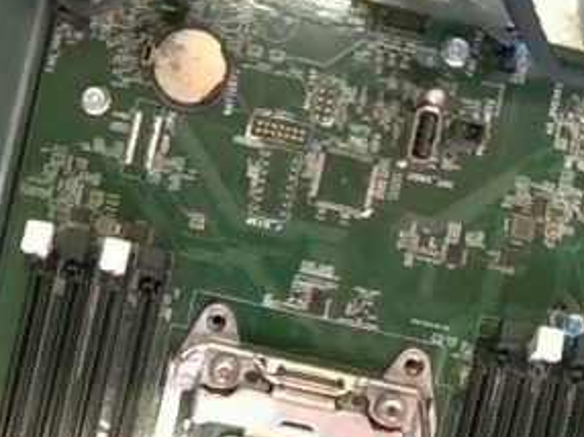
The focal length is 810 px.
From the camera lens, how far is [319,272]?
225 millimetres

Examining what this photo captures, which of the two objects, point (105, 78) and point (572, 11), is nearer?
point (105, 78)

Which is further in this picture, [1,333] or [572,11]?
[572,11]

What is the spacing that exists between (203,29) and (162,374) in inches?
3.78

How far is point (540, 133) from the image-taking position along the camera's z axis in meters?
0.23

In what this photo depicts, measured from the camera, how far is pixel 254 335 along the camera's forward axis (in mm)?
224

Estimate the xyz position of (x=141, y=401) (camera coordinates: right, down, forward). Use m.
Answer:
(-0.041, 0.050, 0.219)

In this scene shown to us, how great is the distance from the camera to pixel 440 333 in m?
0.23

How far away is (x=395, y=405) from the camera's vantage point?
0.22 metres

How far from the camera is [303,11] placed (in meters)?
0.23

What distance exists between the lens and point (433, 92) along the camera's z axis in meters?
0.22

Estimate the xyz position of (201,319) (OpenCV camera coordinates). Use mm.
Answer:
(-25, 28, 221)

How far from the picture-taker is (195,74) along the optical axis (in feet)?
0.72

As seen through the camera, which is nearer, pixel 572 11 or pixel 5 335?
pixel 5 335

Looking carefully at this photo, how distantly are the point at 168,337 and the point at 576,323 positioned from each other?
11.1 centimetres

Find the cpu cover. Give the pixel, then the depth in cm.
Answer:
(305, 378), 21.8 cm

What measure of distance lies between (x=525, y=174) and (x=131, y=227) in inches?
4.35
